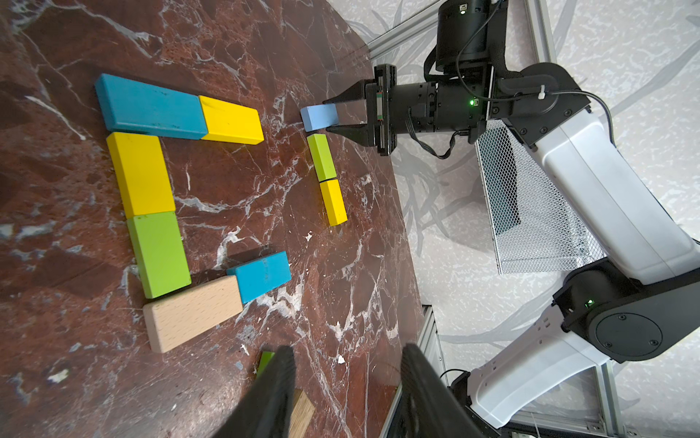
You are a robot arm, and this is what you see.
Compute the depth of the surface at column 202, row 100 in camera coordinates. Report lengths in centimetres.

~20.3 centimetres.

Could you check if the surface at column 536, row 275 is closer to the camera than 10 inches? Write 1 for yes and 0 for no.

0

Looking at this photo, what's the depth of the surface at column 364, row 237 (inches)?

~17.6 inches.

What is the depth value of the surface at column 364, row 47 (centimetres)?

~62.3 centimetres.

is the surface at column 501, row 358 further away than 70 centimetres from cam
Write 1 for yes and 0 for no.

0

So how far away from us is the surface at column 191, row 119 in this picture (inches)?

~7.6 inches.

